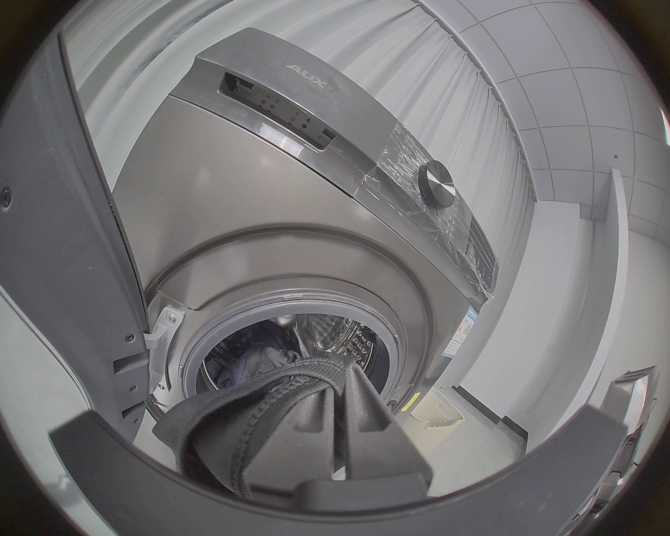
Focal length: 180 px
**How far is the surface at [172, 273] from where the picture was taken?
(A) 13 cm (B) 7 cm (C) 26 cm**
(A)

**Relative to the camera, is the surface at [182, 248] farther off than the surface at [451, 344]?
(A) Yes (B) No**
(B)

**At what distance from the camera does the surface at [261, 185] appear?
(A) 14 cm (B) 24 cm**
(A)

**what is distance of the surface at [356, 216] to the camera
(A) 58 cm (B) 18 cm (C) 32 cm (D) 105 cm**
(B)

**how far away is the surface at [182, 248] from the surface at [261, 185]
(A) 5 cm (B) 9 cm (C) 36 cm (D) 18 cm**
(B)

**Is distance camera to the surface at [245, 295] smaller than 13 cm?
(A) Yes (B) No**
(B)

